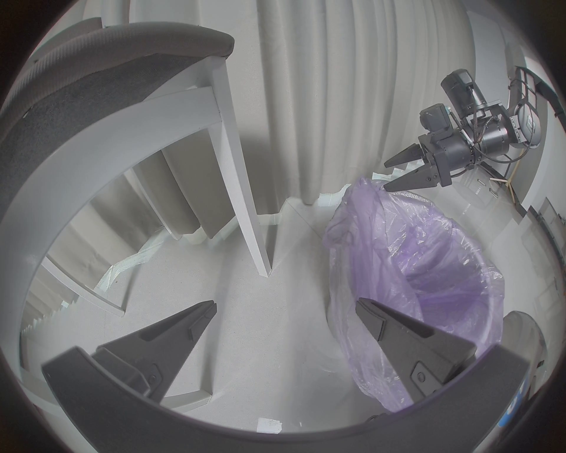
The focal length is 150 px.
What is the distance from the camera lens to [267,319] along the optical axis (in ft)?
1.011

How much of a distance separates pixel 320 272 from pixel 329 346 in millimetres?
181

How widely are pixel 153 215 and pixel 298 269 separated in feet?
1.704

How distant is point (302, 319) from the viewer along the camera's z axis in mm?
303

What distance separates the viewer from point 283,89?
31.5 cm

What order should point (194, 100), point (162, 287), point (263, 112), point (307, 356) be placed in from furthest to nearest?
point (162, 287) → point (263, 112) → point (307, 356) → point (194, 100)

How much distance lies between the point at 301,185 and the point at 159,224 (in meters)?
0.536

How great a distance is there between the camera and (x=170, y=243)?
48.2 cm

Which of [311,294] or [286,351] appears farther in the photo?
[311,294]

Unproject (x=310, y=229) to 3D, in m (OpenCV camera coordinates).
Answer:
(0.096, 0.006, 0.512)

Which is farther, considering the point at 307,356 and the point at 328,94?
the point at 328,94

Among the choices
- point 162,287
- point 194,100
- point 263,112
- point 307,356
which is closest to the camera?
point 194,100

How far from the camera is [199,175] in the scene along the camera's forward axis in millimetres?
358

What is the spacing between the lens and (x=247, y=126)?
32.8cm

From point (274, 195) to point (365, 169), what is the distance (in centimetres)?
40.2

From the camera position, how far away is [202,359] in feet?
0.791

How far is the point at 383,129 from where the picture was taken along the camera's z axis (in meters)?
0.525

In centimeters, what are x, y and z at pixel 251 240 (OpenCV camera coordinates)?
(-5.7, 2.4, 27.6)

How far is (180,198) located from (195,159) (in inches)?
4.17

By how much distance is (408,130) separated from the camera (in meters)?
0.549

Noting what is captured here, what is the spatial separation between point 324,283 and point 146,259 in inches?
23.69

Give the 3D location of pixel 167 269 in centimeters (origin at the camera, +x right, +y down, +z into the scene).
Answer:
(-36.6, 13.4, 40.8)
